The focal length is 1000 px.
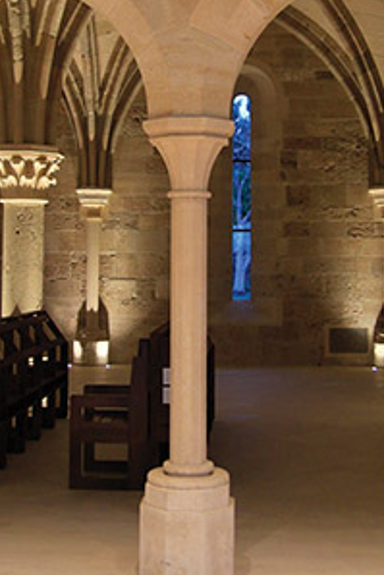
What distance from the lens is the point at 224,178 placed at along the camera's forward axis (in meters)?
12.7

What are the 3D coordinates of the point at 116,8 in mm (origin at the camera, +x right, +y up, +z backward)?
(-328, 1213, -4267)

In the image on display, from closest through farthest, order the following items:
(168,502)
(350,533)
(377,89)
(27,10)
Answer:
(168,502), (350,533), (27,10), (377,89)

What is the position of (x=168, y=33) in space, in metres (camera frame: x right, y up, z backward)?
(-0.10, 1.09, -4.23)

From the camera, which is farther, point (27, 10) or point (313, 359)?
point (313, 359)

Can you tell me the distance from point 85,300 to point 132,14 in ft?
28.7

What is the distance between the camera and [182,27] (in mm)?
4224

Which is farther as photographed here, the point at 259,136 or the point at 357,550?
the point at 259,136

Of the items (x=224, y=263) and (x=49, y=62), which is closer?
(x=49, y=62)

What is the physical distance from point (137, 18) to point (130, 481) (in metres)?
2.74

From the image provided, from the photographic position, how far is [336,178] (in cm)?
1246

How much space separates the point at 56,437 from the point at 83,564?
3.14m

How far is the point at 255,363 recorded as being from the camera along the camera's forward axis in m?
12.5

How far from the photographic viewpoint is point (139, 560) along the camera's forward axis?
4279mm

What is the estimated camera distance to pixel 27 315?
25.7 ft

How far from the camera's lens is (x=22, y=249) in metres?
9.51

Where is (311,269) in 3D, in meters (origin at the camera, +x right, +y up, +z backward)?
(1.48, 0.24, -12.48)

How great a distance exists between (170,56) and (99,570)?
7.15 feet

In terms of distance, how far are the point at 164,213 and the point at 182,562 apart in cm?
898

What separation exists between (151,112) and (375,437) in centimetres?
397

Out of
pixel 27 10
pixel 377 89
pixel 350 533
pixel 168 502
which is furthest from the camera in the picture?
pixel 377 89

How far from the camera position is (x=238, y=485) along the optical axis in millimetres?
5931

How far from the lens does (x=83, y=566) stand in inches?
173
